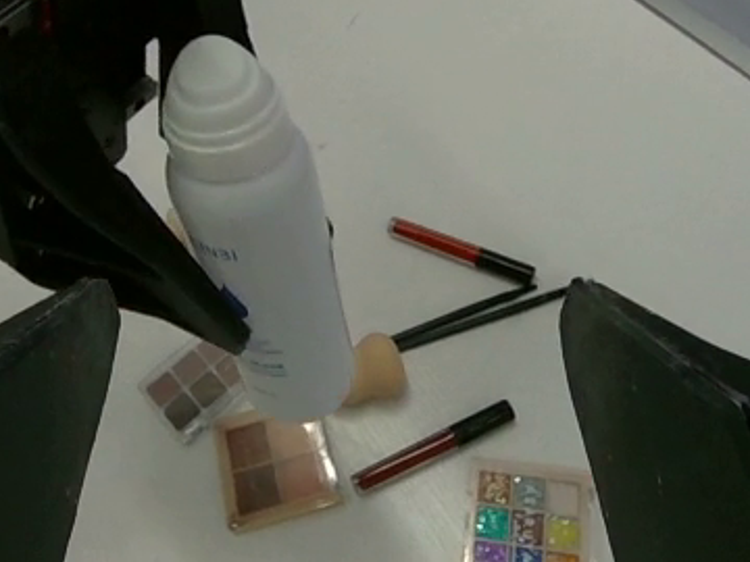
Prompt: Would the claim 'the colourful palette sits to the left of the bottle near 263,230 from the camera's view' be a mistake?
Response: Yes.

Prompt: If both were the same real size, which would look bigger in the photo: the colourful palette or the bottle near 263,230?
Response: The bottle.

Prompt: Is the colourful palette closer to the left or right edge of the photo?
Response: Right.

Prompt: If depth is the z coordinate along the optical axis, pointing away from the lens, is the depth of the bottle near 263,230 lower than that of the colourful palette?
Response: Yes.

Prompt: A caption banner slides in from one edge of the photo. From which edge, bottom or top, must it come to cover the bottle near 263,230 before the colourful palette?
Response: Top.

